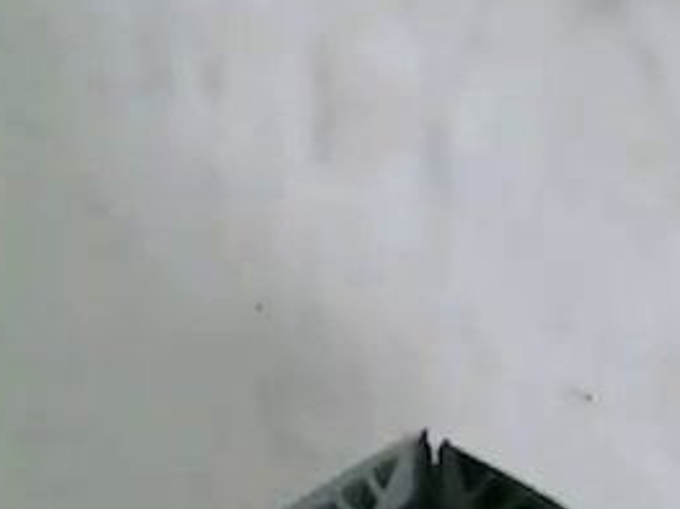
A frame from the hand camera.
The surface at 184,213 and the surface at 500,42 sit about 5.5 centimetres from each other.
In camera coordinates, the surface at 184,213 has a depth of 18.1 centimetres.
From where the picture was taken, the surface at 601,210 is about 15.6 centimetres away.
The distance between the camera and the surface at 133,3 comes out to 18.4 centimetres.
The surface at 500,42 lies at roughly 16.1 centimetres from the camera.
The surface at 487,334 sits 16.2 centimetres from the camera.
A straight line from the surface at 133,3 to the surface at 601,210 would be 7.9 centimetres long.
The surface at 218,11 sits 17.9 centimetres from the camera.
